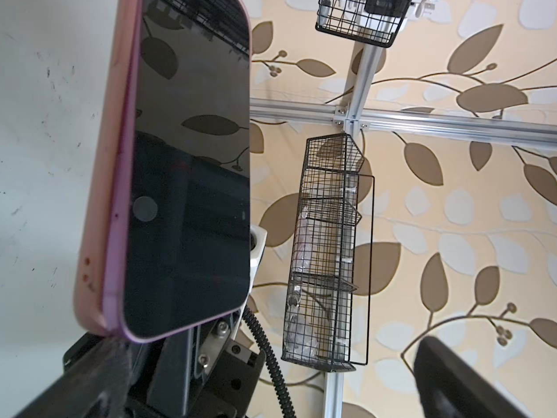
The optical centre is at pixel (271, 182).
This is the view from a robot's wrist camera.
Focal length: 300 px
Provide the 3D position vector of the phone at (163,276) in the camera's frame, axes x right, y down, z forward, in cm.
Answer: (-3.5, 2.8, 9.5)
